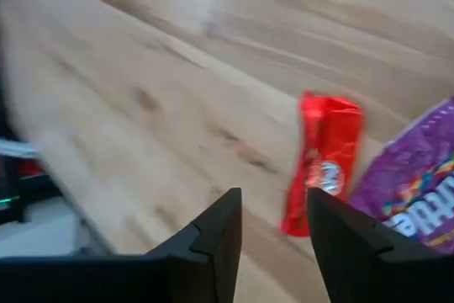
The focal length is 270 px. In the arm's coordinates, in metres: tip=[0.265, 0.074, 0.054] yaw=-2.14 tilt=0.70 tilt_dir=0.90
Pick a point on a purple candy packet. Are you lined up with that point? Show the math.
Purple candy packet: at (436, 188)
Where the gripper would land, going straight down: (343, 159)
Offset right in the picture ≈ 0.047 m
Offset up in the picture ≈ -0.004 m
Picture right, in the arm's axes = (cos(yaw), sin(yaw)) = (cos(-2.14), sin(-2.14)) = (-0.539, -0.842)
Picture up, in the arm's axes = (-sin(yaw), cos(yaw)) = (0.842, -0.539)
Move = offset right · picture right + offset up · picture up = 0.047 · (-0.539, -0.842) + (-0.004) · (0.842, -0.539) = (-0.029, -0.037) m
New position = tip + move = (0.265, 0.074) + (-0.029, -0.037) = (0.236, 0.037) m
Length of the move = √((-0.029)² + (-0.037)²) = 0.047 m
Lined up (within 0.02 m)? 0.047 ≥ 0.02, so no
